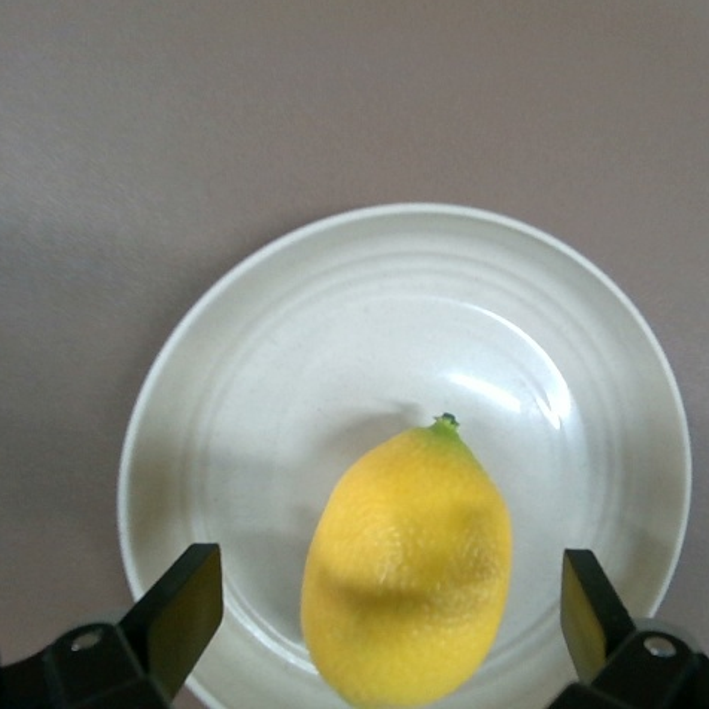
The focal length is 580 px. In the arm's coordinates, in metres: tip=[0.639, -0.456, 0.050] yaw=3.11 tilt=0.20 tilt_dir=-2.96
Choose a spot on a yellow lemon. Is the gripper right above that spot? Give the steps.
Yellow lemon: pixel (408, 568)
Where the gripper would land: (392, 576)
Gap right in the picture ≈ 0.004 m
Gap up in the picture ≈ 0.004 m
Picture right, in the arm's axes = (cos(yaw), sin(yaw)) = (cos(3.11), sin(3.11)) = (-1.000, 0.032)
Picture up, in the arm's axes = (-sin(yaw), cos(yaw)) = (-0.032, -1.000)
Move = gap right × picture right + gap up × picture up = 0.004 × (-1.000, 0.032) + 0.004 × (-0.032, -1.000) = (-0.004, -0.004) m
Target = tip + move = (0.639, -0.456) + (-0.004, -0.004) = (0.635, -0.460) m
Length of the move = √((-0.004)² + (-0.004)²) = 0.006 m
Lined up (within 0.02 m)? 0.006 < 0.02, so yes
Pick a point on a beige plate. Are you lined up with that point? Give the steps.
Beige plate: pixel (231, 337)
Where the gripper would land: (392, 576)
Gap right in the picture ≈ -0.046 m
Gap up in the picture ≈ 0.069 m
Picture right, in the arm's axes = (cos(yaw), sin(yaw)) = (cos(3.11), sin(3.11)) = (-1.000, 0.032)
Picture up, in the arm's axes = (-sin(yaw), cos(yaw)) = (-0.032, -1.000)
Move = gap right × picture right + gap up × picture up = -0.046 × (-1.000, 0.032) + 0.069 × (-0.032, -1.000) = (0.044, -0.070) m
Target = tip + move = (0.639, -0.456) + (0.044, -0.070) = (0.683, -0.526) m
Length of the move = √(0.044² + (-0.070)²) = 0.083 m
Lined up (within 0.02 m)? 0.083 ≥ 0.02, so no
